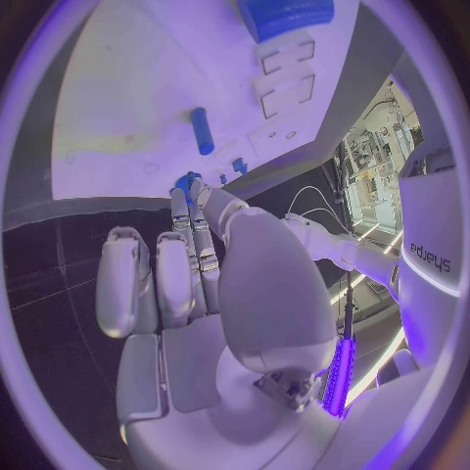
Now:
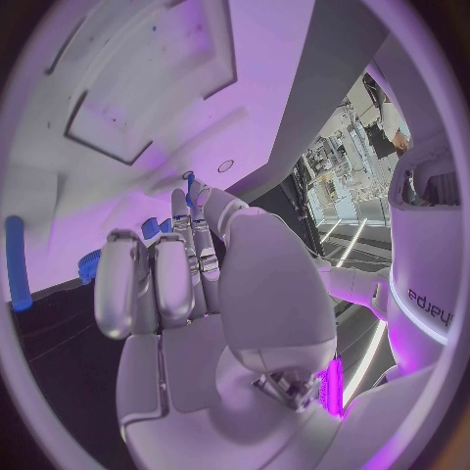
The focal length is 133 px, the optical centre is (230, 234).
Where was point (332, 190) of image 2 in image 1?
[373, 189]
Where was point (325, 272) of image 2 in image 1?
[353, 247]
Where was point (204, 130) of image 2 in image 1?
[286, 113]
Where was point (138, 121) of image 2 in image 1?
[275, 104]
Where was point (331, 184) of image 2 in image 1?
[373, 183]
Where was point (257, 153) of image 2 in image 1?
[308, 131]
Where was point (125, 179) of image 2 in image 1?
[245, 126]
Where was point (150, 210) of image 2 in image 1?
[242, 151]
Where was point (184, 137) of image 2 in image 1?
[278, 114]
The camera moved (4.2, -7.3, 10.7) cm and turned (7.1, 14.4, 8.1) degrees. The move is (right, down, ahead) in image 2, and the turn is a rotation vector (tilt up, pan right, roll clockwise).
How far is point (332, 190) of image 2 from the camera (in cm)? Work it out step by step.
In image 1: (373, 189)
Lens distortion: too large to triangulate
Depth by eye: about 270.3 cm
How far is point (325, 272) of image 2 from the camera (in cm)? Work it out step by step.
In image 1: (353, 247)
Lens distortion: too large to triangulate
Depth by eye: about 40.5 cm
